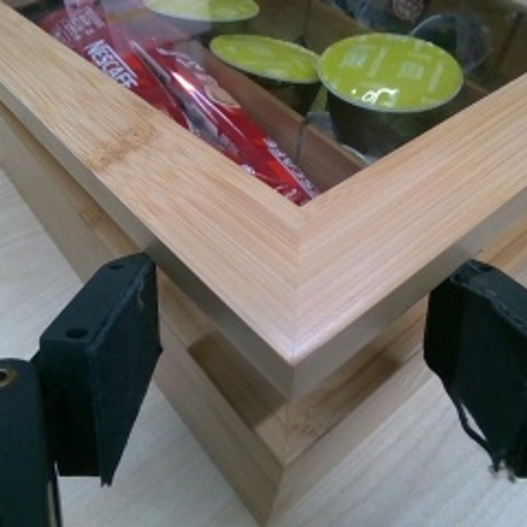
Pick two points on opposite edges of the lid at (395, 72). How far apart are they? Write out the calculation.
Actual size: about 5.2 cm
Endpoints: (319, 72), (460, 72)
Apparent size = 460 - 319 = 141 px
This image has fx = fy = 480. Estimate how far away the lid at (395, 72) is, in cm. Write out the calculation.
Distance from the camera = focal length * actual size / apparent size = 480 * 5.2 / 141 = 17.7 cm
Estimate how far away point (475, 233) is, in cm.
8.5
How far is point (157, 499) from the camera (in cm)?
15.9
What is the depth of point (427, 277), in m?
0.08
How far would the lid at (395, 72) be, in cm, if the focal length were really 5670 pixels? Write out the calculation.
Distance from the camera = focal length * actual size / apparent size = 5670 * 5.2 / 141 = 209.1 cm
